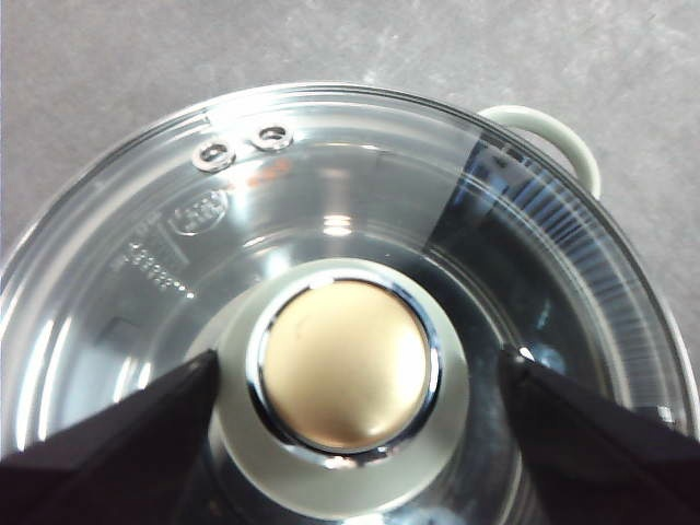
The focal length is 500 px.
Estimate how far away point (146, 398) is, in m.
0.099
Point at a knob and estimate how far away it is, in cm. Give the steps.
Location: (347, 366)
Edges: (346, 281), (346, 451)
Apparent span = 451 − 281 = 170 px
True span ≈ 3.9 cm
Depth = focal length × true span ÷ apparent span = 500 × 3.9 ÷ 170 = 11.5 cm
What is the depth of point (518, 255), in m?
0.218
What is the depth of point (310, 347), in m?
0.115
